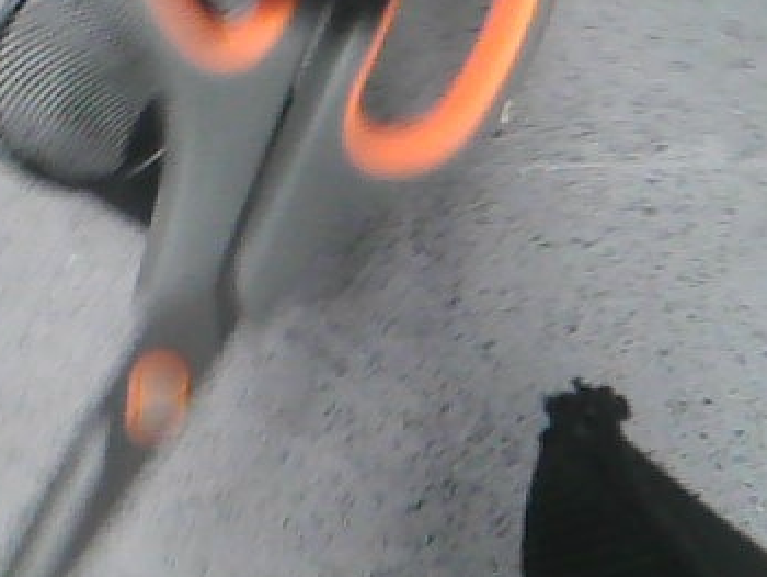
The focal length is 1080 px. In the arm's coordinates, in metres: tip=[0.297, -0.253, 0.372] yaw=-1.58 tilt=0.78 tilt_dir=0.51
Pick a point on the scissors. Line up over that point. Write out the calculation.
Scissors: at (279, 152)
Going straight down, the gripper lands at: (579, 513)
Offset right in the image ≈ -0.014 m
Offset up in the image ≈ 0.053 m
Image right, in the arm's axes = (cos(yaw), sin(yaw)) = (cos(-1.58), sin(-1.58)) = (-0.009, -1.000)
Image up, in the arm's axes = (-sin(yaw), cos(yaw)) = (1.000, -0.009)
Move = offset right * image right + offset up * image up = -0.014 * (-0.009, -1.000) + 0.053 * (1.000, -0.009) = (0.053, 0.014) m
Target = tip + move = (0.297, -0.253) + (0.053, 0.014) = (0.350, -0.239) m
Length of the move = sqrt(0.053^2 + 0.014^2) = 0.055 m
Lined up already (within 0.02 m)? 0.055 >= 0.02, so no
